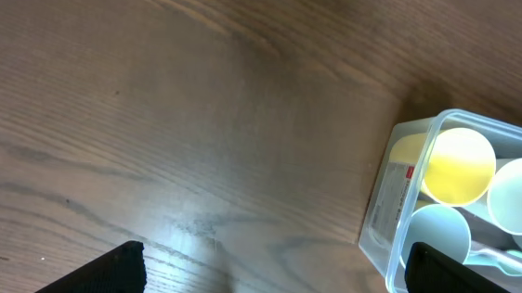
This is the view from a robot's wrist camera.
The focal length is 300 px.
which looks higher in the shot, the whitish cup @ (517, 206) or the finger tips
the whitish cup @ (517, 206)
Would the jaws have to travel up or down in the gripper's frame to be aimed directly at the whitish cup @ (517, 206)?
down
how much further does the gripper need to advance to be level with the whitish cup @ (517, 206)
17.3 cm
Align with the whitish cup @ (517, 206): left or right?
right
